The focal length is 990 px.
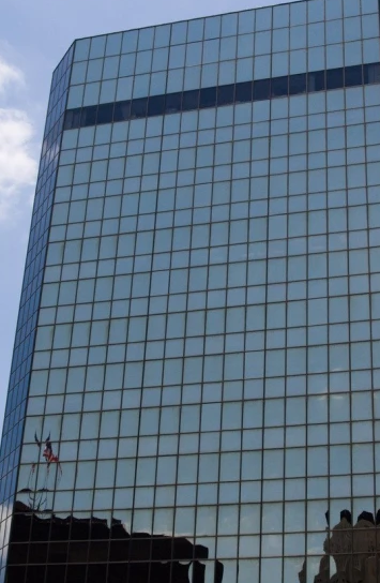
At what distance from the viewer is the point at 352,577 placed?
60.3m

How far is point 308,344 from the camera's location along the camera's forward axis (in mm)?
69095

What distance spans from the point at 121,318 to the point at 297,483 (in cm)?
1977

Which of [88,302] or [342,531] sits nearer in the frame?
[342,531]

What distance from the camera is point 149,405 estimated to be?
71.8 meters

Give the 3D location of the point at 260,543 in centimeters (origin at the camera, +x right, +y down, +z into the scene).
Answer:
(457, 1629, 6373)

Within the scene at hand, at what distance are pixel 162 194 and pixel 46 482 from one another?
24566 millimetres

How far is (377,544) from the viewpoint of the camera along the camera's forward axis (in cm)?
6076

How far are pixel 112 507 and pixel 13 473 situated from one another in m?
9.94

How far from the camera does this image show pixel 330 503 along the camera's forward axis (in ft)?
207

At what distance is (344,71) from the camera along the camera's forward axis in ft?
261

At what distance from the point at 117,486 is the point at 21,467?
844 centimetres

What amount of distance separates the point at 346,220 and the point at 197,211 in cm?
1214

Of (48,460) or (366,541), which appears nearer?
(366,541)

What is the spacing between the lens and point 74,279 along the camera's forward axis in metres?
79.5

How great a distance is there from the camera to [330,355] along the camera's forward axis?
224 ft

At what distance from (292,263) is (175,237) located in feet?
33.6

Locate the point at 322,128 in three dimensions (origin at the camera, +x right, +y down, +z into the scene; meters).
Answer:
(10.43, -12.83, 77.58)

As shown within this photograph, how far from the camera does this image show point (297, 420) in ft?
219

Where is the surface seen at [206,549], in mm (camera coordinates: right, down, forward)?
(1057, 16946, 64972)
